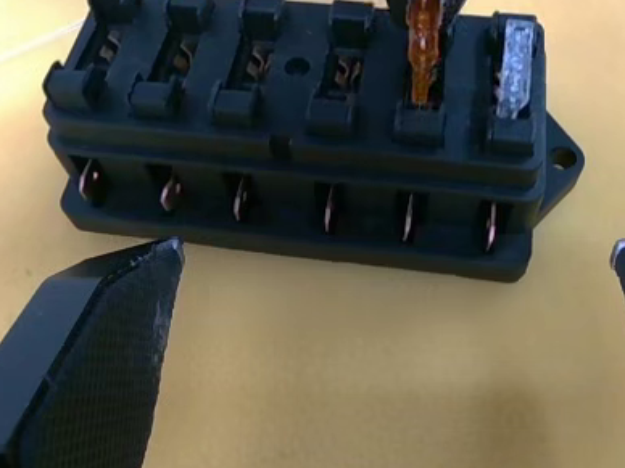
how big is the black fuse box lengthwise -> 10.5 centimeters
How wide is the black fuse box, so I know how far to open the claw? -> 4.9 centimeters
